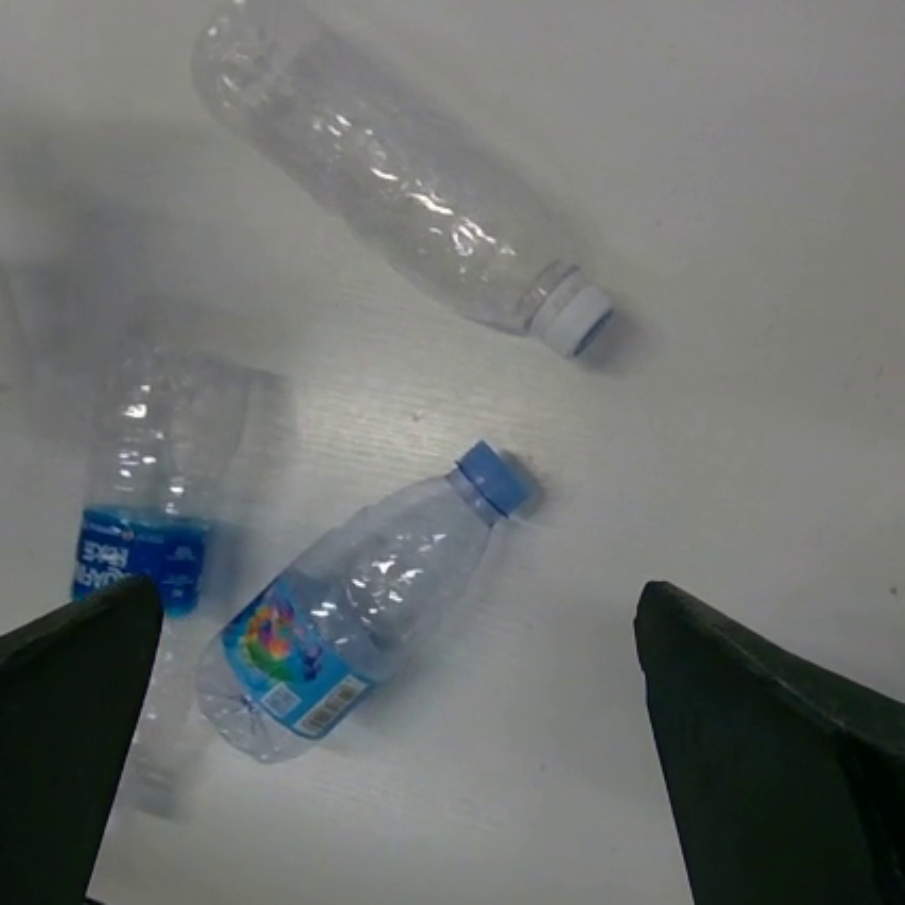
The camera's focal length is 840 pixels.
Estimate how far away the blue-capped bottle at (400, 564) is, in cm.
34.1
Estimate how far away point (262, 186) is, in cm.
40.4
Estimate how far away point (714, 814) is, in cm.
11.0
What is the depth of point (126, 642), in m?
0.14
